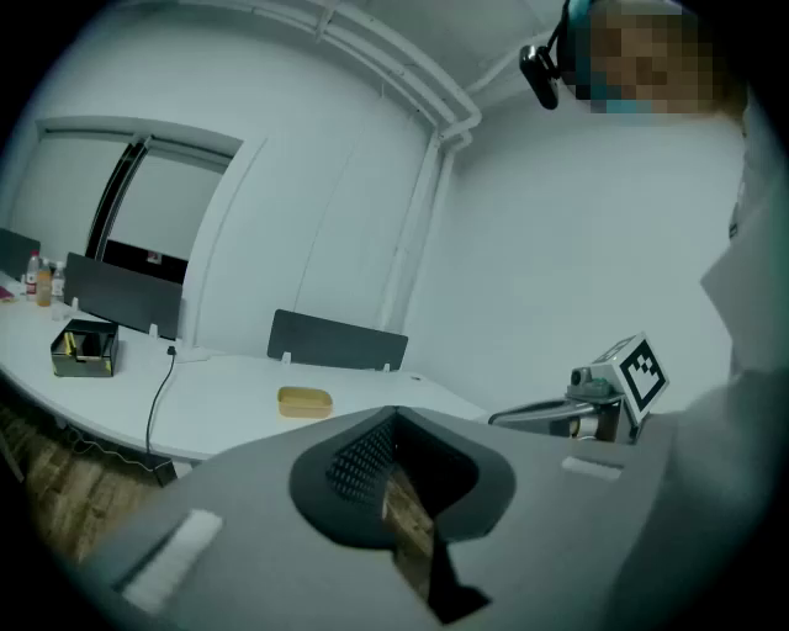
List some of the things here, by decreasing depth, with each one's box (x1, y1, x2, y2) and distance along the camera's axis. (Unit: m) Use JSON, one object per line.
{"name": "dark desk divider", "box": [268, 309, 408, 370], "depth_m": 0.874}
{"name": "yellow plastic tray", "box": [277, 387, 333, 419], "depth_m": 0.542}

